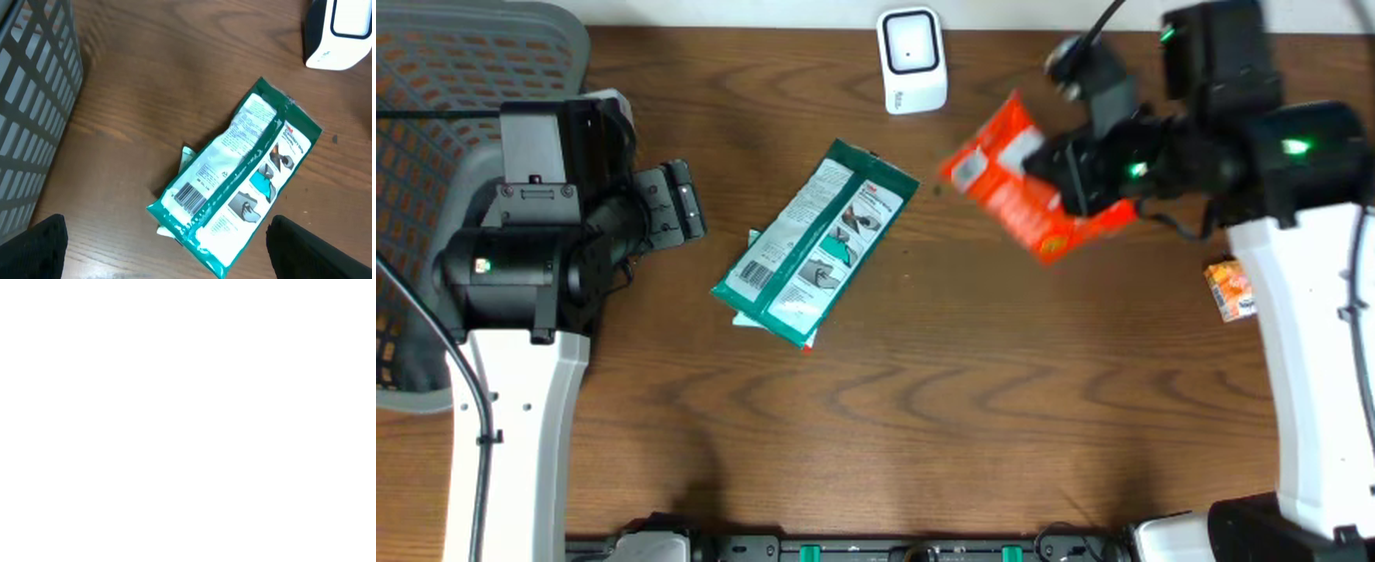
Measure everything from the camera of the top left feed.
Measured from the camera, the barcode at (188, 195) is 14 inches away.
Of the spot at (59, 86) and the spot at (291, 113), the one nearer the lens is the spot at (59, 86).
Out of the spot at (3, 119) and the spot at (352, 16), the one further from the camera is the spot at (352, 16).
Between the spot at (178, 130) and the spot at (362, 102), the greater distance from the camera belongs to the spot at (362, 102).
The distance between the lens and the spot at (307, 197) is 17 inches.
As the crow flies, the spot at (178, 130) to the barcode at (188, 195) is 4 inches.
